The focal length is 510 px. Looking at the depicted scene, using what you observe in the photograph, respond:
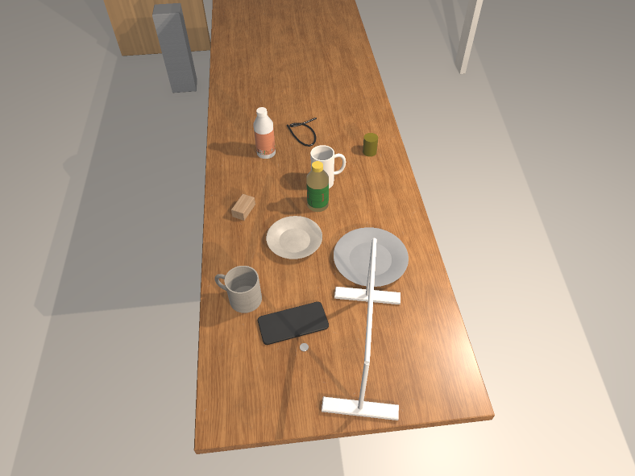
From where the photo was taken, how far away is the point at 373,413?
1059mm

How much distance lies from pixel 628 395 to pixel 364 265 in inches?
47.09

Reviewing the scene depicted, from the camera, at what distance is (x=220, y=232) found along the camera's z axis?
1.394m

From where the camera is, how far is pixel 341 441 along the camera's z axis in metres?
1.710

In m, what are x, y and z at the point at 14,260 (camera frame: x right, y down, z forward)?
(-1.308, 0.097, 2.209)

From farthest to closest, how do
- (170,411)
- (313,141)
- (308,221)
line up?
(170,411), (313,141), (308,221)

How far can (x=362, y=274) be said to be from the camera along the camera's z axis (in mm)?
1295

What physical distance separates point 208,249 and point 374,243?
497 millimetres

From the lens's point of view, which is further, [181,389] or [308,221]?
[181,389]

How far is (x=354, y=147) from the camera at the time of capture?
63.53 inches

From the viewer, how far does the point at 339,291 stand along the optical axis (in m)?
1.252

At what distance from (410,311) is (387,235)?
9.05 inches

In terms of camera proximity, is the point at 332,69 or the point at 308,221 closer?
the point at 308,221

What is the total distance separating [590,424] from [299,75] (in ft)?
5.216

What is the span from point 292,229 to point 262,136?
0.321m

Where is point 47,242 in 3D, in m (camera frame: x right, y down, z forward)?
(-1.201, 0.021, 2.271)

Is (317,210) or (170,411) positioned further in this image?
(170,411)

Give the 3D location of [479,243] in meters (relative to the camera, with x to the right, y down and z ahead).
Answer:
(0.715, 0.025, 2.249)

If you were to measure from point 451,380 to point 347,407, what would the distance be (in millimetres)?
239

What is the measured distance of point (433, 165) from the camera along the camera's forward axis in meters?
2.574

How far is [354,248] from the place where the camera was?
4.426 ft

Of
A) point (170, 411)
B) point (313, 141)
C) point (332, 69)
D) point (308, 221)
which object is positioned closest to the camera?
point (308, 221)

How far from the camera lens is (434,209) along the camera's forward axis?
238.0cm
